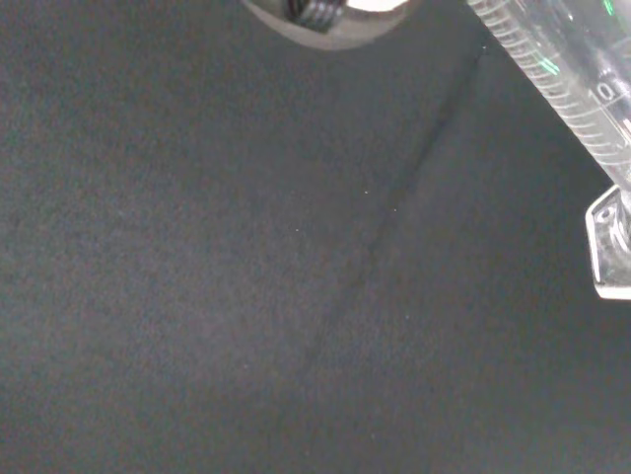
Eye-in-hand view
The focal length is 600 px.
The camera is 281 mm above the table.
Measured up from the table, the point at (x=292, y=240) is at 0 mm.
